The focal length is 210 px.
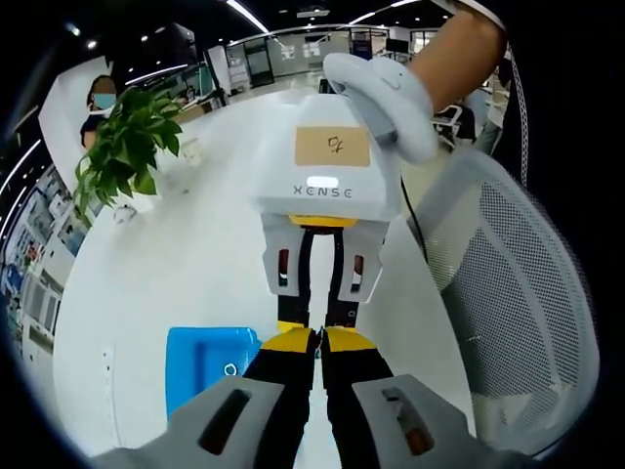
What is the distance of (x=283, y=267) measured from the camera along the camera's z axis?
0.142 m

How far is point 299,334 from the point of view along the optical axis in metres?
0.104

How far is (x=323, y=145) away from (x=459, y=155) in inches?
9.82

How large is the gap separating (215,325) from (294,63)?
5.960 meters

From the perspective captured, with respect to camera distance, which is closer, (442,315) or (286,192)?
(286,192)

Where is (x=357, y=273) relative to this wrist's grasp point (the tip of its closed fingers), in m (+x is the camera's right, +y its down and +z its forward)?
(0.025, -0.032, 0.022)

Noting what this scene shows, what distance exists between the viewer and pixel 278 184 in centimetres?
6.8

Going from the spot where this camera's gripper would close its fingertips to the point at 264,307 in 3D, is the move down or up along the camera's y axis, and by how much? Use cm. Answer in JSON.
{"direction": "down", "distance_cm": 3.7}

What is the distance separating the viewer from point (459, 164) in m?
0.215

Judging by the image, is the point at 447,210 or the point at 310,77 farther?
the point at 310,77

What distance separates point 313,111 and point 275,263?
103mm

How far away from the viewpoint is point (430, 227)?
28.9 centimetres

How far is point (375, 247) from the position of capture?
133 mm

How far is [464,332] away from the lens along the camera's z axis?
216mm

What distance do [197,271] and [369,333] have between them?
11.07 inches

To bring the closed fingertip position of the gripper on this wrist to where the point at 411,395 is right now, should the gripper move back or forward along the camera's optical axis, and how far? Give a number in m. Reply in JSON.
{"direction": "back", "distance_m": 0.072}

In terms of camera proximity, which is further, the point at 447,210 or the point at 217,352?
the point at 447,210

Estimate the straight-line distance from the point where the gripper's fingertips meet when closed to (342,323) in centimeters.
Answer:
3.0

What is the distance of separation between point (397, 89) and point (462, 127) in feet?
7.522

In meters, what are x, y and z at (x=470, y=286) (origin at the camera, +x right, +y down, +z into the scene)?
(0.219, 0.074, 0.227)

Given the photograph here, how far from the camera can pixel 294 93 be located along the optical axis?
108.4 cm

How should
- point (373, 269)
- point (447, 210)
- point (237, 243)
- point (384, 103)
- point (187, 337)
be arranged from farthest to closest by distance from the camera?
point (237, 243), point (447, 210), point (187, 337), point (373, 269), point (384, 103)

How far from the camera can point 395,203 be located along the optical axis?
0.077 meters

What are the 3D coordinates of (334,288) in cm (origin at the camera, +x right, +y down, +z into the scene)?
(1.3, 3.8, 14.3)

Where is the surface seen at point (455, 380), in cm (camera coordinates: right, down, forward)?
(16.3, 17.1, 15.4)

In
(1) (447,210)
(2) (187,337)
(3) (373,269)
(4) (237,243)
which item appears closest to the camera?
(3) (373,269)

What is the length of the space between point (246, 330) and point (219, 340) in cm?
5.9
